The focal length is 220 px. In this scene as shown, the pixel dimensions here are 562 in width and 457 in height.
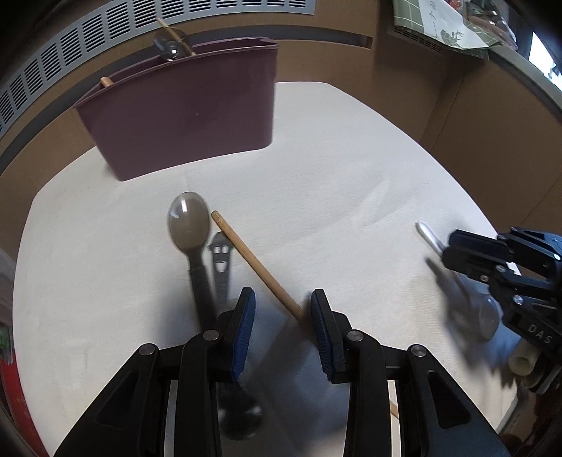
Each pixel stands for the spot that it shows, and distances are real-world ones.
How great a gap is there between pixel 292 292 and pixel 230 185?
102 mm

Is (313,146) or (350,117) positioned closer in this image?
(313,146)

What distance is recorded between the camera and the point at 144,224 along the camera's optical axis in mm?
152

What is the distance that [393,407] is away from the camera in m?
0.091

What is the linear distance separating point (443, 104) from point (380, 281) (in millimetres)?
770

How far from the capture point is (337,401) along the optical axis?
0.309 feet

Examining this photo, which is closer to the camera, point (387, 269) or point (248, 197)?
point (387, 269)

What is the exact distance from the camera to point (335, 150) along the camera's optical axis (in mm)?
204

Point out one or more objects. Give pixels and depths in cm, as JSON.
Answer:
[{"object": "chopstick", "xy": [256, 263], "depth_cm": 13.7}]

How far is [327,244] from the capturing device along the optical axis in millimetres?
147

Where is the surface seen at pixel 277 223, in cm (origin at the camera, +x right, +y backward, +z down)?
(-0.3, -15.5, -1.0)

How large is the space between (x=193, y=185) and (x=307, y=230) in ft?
0.344

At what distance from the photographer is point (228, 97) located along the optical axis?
145 millimetres

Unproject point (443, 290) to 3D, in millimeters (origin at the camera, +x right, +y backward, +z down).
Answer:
(124, -129, 41)

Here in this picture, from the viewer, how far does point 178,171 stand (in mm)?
184

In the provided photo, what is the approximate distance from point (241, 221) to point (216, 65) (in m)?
0.123

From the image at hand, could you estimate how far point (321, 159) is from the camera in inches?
7.70
